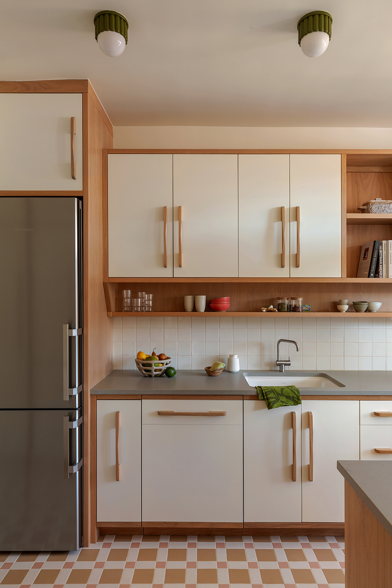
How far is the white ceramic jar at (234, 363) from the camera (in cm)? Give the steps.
Edge pixels: (233, 354), (233, 372)
Real span ≈ 12.9 cm
Span in pixels = 372 - 354 = 18 px
Focal length ≈ 380 px
Distance from the camera = focal length × real span / span in pixels = 380 × 12.9 / 18 = 272.3 cm
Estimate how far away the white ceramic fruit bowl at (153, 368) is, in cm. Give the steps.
Edge pixels: (135, 362), (171, 360)
Real span ≈ 24.1 cm
Span in pixels = √((171 - 135)² + (362 - 360)²) = 36 px
Distance from the camera = focal length × real span / span in pixels = 380 × 24.1 / 36 = 254.4 cm
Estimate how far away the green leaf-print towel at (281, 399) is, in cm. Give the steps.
Edge pixels: (258, 398), (301, 397)
Real span ≈ 24.5 cm
Span in pixels = √((301 - 258)² + (398 - 397)²) = 43 px
Distance from the camera = focal length × real span / span in pixels = 380 × 24.5 / 43 = 216.5 cm
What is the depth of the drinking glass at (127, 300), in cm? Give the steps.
Edge pixels: (126, 289), (126, 311)
Real span ≈ 15.1 cm
Span in pixels = 311 - 289 = 22 px
Distance from the camera = focal length × real span / span in pixels = 380 × 15.1 / 22 = 260.8 cm
